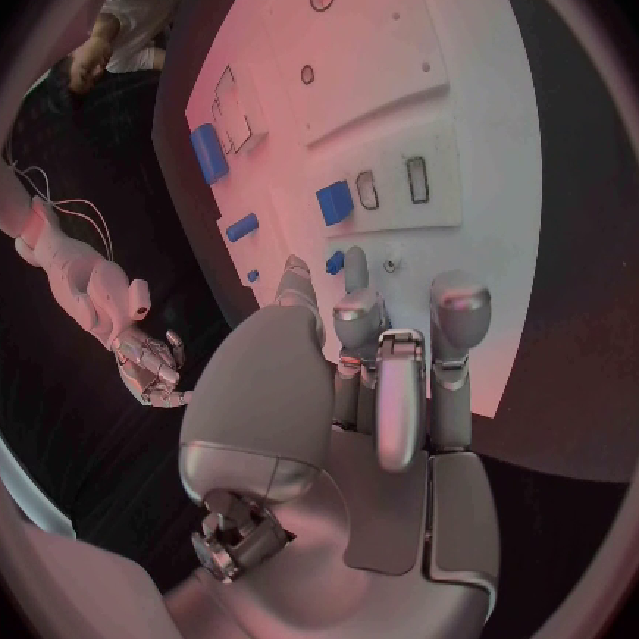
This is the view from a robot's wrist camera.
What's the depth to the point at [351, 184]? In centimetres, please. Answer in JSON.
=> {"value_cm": 13.2}
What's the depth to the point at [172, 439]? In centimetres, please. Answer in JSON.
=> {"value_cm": 76.1}
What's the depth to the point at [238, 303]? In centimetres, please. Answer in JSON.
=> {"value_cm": 42.3}
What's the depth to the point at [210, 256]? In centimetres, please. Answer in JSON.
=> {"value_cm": 39.7}
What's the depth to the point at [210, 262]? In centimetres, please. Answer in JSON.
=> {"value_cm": 41.4}
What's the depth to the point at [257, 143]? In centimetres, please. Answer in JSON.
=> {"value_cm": 16.7}
